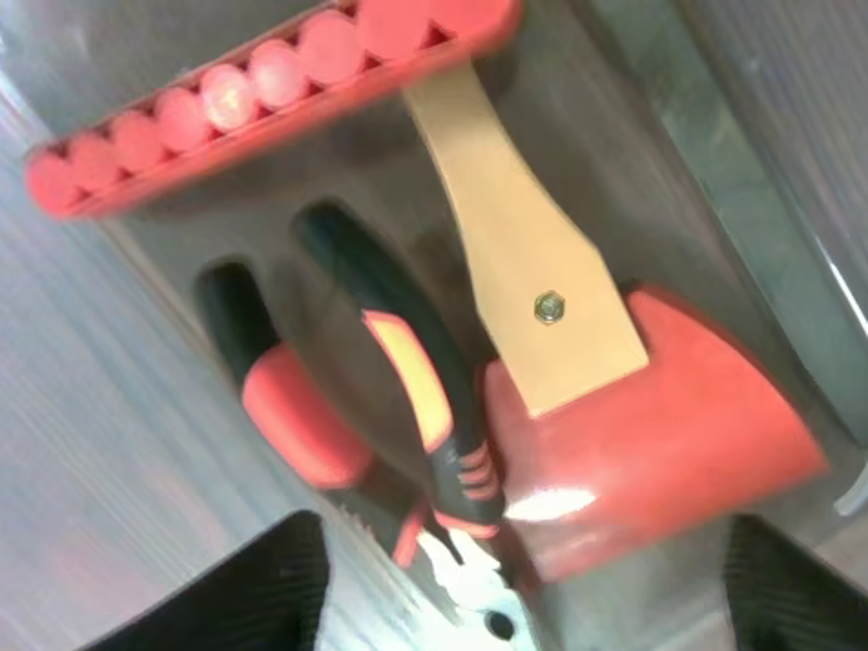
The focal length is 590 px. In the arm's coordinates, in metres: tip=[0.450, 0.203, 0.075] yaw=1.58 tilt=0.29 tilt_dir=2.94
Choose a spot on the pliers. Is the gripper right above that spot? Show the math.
Pliers: pixel (438, 522)
Going straight down, the gripper lands at: (509, 422)
Offset right in the image ≈ -0.018 m
Offset up in the image ≈ -0.027 m
Image right, in the arm's axes = (cos(yaw), sin(yaw)) = (cos(1.58), sin(1.58)) = (-0.009, 1.000)
Image up, in the arm's axes = (-sin(yaw), cos(yaw)) = (-1.000, -0.009)
Move = offset right × image right + offset up × image up = -0.018 × (-0.009, 1.000) + (-0.027) × (-1.000, -0.009) = (0.027, -0.018) m
Target = tip + move = (0.450, 0.203) + (0.027, -0.018) = (0.477, 0.185) m
Length of the move = √(0.027² + (-0.018)²) = 0.032 m
Lined up (within 0.02 m)? 0.032 ≥ 0.02, so no
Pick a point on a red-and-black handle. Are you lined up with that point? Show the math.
Red-and-black handle: pixel (402, 318)
Going straight down, the gripper lands at: (509, 422)
Offset right in the image ≈ -0.025 m
Offset up in the image ≈ 0.030 m
Image right, in the arm's axes = (cos(yaw), sin(yaw)) = (cos(1.58), sin(1.58)) = (-0.009, 1.000)
Image up, in the arm's axes = (-sin(yaw), cos(yaw)) = (-1.000, -0.009)
Move = offset right × image right + offset up × image up = -0.025 × (-0.009, 1.000) + 0.030 × (-1.000, -0.009) = (-0.030, -0.025) m
Target = tip + move = (0.450, 0.203) + (-0.030, -0.025) = (0.420, 0.178) m
Length of the move = √((-0.030)² + (-0.025)²) = 0.039 m
Lined up (within 0.02 m)? 0.039 ≥ 0.02, so no
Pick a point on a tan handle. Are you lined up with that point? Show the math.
Tan handle: pixel (535, 261)
Going straight down, the gripper lands at: (509, 422)
Offset right in the image ≈ 0.006 m
Offset up in the image ≈ 0.043 m
Image right, in the arm's axes = (cos(yaw), sin(yaw)) = (cos(1.58), sin(1.58)) = (-0.009, 1.000)
Image up, in the arm's axes = (-sin(yaw), cos(yaw)) = (-1.000, -0.009)
Move = offset right × image right + offset up × image up = 0.006 × (-0.009, 1.000) + 0.043 × (-1.000, -0.009) = (-0.043, 0.006) m
Target = tip + move = (0.450, 0.203) + (-0.043, 0.006) = (0.407, 0.209) m
Length of the move = √((-0.043)² + 0.006²) = 0.043 m
Lined up (within 0.02 m)? 0.043 ≥ 0.02, so no
